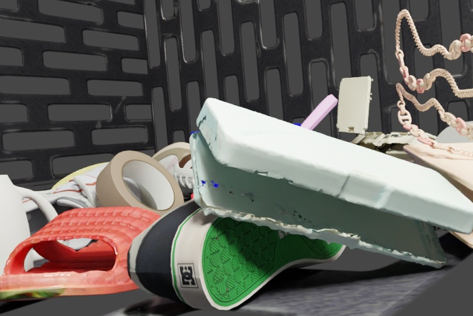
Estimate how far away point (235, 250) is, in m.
0.429
